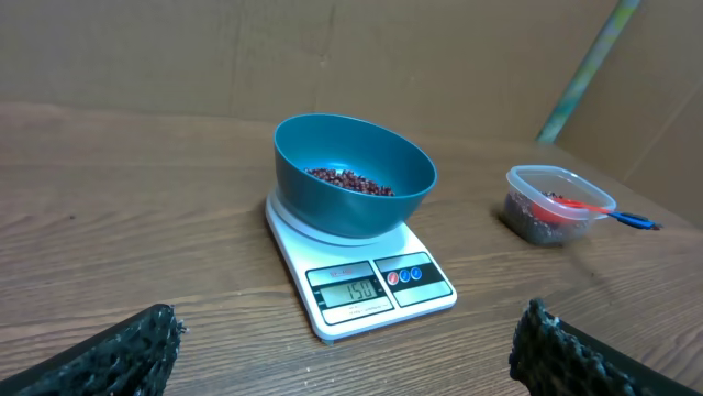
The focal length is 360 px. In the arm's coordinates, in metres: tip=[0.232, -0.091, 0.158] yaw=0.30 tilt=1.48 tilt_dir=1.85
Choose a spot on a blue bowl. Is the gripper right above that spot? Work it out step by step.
Blue bowl: at (354, 180)
Going straight down, the gripper lands: below the image
Gap right in the image ~ 0.035 m
Gap up in the image ~ 0.314 m
Image right, in the arm's axes = (cos(yaw), sin(yaw)) = (cos(0.30), sin(0.30)) = (0.955, 0.296)
Image up, in the arm's axes = (-sin(yaw), cos(yaw)) = (-0.296, 0.955)
Move = gap right * image right + gap up * image up = 0.035 * (0.955, 0.296) + 0.314 * (-0.296, 0.955) = (-0.060, 0.310) m
Target = tip + move = (0.232, -0.091) + (-0.060, 0.310) = (0.172, 0.219) m
Distance to move = sqrt((-0.060)**2 + 0.310**2) = 0.316 m
Lined up (within 0.02 m)? 0.316 >= 0.02, so no
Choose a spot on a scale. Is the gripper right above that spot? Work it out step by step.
Scale: at (331, 248)
Going straight down, the gripper lands: below the image
Gap right in the image ~ 0.018 m
Gap up in the image ~ 0.208 m
Image right, in the arm's axes = (cos(yaw), sin(yaw)) = (cos(0.30), sin(0.30)) = (0.955, 0.296)
Image up, in the arm's axes = (-sin(yaw), cos(yaw)) = (-0.296, 0.955)
Move = gap right * image right + gap up * image up = 0.018 * (0.955, 0.296) + 0.208 * (-0.296, 0.955) = (-0.044, 0.204) m
Target = tip + move = (0.232, -0.091) + (-0.044, 0.204) = (0.188, 0.113) m
Distance to move = sqrt((-0.044)**2 + 0.204**2) = 0.209 m
Lined up (within 0.02 m)? 0.209 >= 0.02, so no
